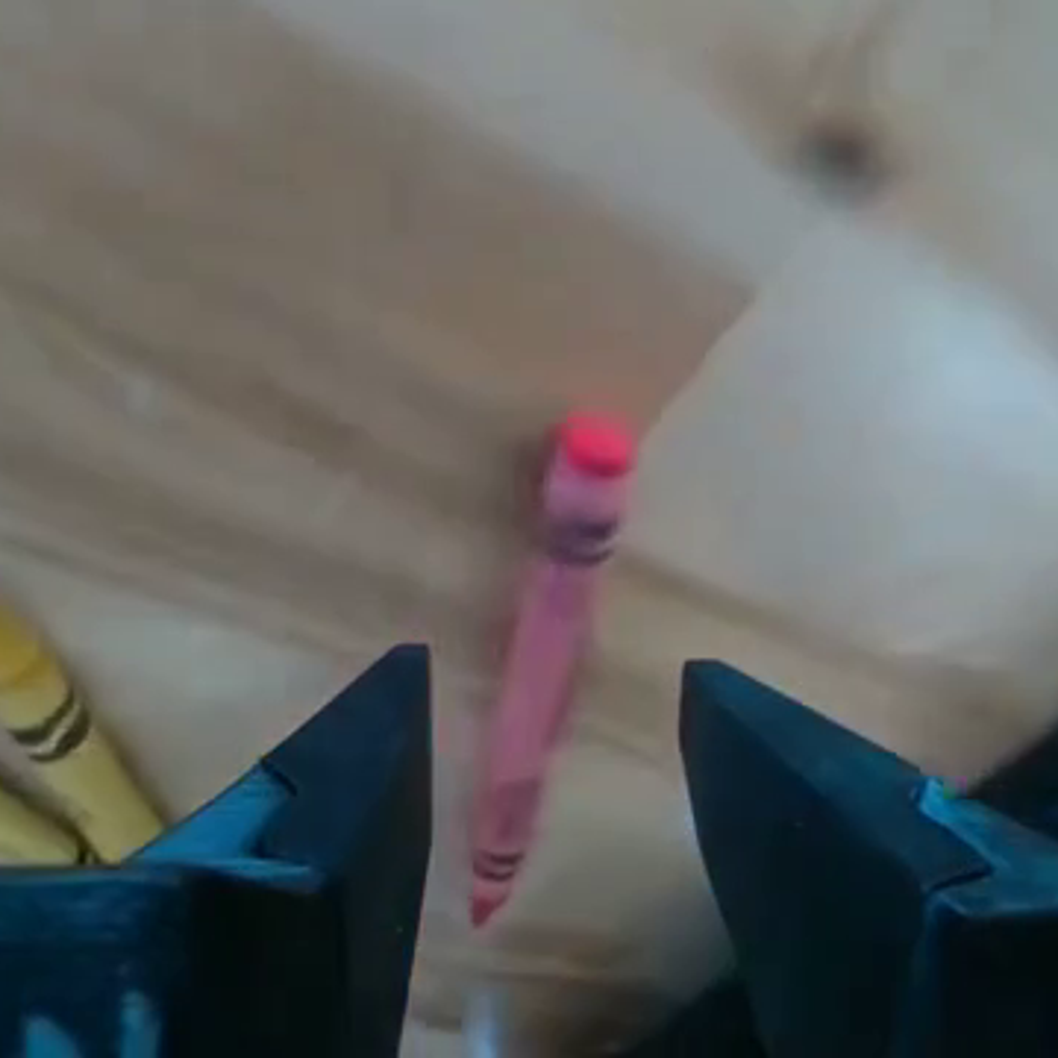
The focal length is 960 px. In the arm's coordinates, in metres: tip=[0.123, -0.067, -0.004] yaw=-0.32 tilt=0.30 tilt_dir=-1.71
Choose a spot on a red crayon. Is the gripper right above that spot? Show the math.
Red crayon: pixel (548, 677)
Where the gripper would land: (577, 644)
Gap right in the picture ≈ -0.003 m
Gap up in the picture ≈ -0.006 m
Picture right, in the arm's axes = (cos(yaw), sin(yaw)) = (cos(-0.32), sin(-0.32)) = (0.949, -0.315)
Picture up, in the arm's axes = (-sin(yaw), cos(yaw)) = (0.315, 0.949)
Move = gap right * picture right + gap up * picture up = -0.003 * (0.949, -0.315) + (-0.006) * (0.315, 0.949) = (-0.005, -0.005) m
Target = tip + move = (0.123, -0.067) + (-0.005, -0.005) = (0.118, -0.072) m
Length of the move = sqrt((-0.005)^2 + (-0.005)^2) = 0.007 m
Lined up (within 0.02 m)? 0.007 < 0.02, so yes
